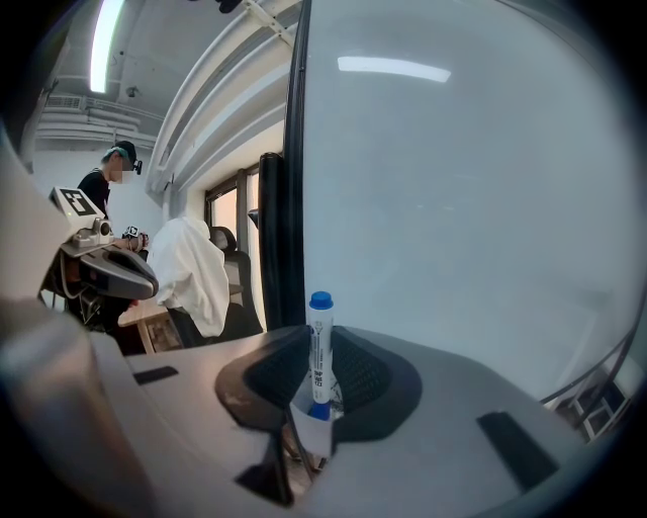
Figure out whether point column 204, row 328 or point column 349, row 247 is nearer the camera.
point column 349, row 247
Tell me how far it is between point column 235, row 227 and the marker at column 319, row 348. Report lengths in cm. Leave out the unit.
171.9
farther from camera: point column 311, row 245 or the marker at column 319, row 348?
point column 311, row 245
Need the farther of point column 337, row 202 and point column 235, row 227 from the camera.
point column 235, row 227
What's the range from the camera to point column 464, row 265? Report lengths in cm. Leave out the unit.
9.0
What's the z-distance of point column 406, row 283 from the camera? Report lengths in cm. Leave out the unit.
10.5
